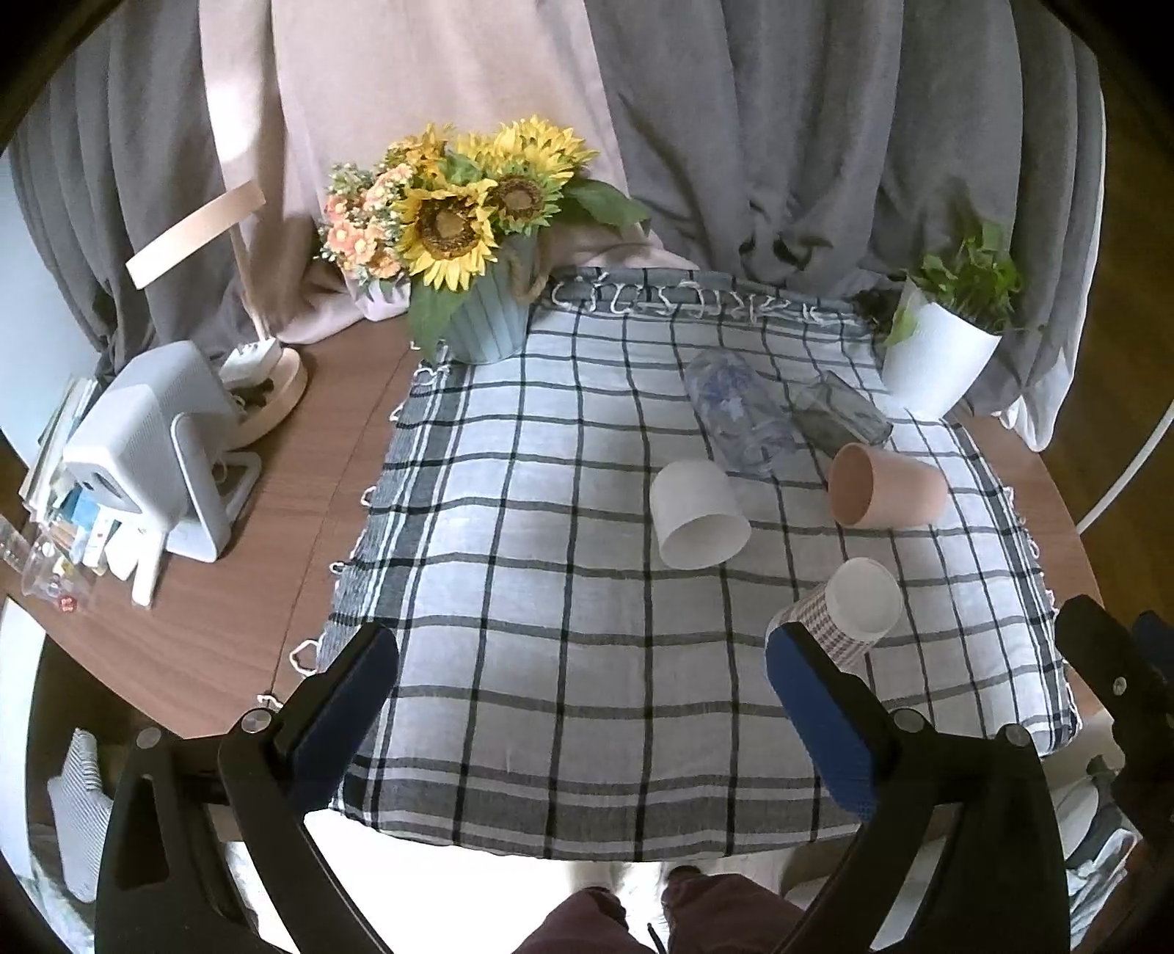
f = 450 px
dist the sunflower pot at pixel (486, 329) to the checked cloth at pixel (585, 700): 15.1 in.
the checked cloth at pixel (585, 700) depth (from camera): 11.2 in.
the white cup at pixel (698, 521) est. width: 2.4 in.
depth of the white cup at pixel (698, 521): 11.8 in.
the sunflower pot at pixel (486, 329) distance to camera: 18.2 in.
